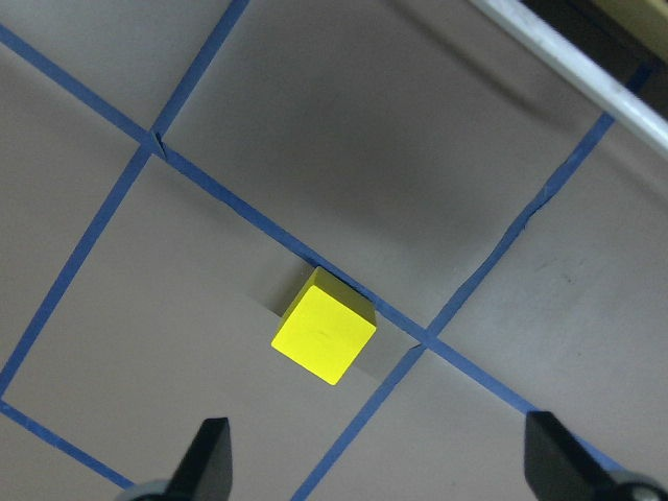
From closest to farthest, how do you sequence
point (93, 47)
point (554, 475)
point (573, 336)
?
point (554, 475) < point (93, 47) < point (573, 336)

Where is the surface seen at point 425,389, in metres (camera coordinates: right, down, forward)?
(0.066, 0.103, 0.363)

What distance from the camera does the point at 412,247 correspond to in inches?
13.50

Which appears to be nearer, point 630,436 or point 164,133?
point 164,133

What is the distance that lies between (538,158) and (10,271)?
384 mm

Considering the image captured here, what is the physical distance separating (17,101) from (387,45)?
25.5cm

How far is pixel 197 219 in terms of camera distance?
0.343m

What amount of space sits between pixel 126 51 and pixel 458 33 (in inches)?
8.65

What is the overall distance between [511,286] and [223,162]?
22.1cm

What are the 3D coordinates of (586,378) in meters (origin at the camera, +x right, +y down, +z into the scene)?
(0.184, 0.093, 0.357)

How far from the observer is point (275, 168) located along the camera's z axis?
1.099 ft

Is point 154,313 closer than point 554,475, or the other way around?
point 554,475

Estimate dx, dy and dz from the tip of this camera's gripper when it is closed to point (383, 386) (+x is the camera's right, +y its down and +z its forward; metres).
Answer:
(0.023, 0.043, 0.203)

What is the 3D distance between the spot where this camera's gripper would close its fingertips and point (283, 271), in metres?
0.200

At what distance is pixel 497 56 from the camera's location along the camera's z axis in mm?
317

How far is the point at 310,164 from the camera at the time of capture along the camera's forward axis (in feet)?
1.095

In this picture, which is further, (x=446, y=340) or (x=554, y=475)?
(x=446, y=340)

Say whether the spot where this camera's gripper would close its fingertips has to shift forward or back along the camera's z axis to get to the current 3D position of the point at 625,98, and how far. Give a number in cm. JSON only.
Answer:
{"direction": "forward", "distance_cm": 2.0}

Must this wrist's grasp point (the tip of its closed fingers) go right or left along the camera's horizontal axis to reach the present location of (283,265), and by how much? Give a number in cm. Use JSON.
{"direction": "left", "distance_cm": 5.1}

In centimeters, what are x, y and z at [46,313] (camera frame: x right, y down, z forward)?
(-21.7, 4.6, 36.0)

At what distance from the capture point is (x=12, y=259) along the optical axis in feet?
1.154

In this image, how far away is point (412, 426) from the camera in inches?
14.51

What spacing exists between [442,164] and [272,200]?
4.70 inches

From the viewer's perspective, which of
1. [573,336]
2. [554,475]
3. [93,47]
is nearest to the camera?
[554,475]

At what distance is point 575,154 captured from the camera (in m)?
0.327

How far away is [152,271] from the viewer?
1.152 ft

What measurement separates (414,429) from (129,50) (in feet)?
1.107
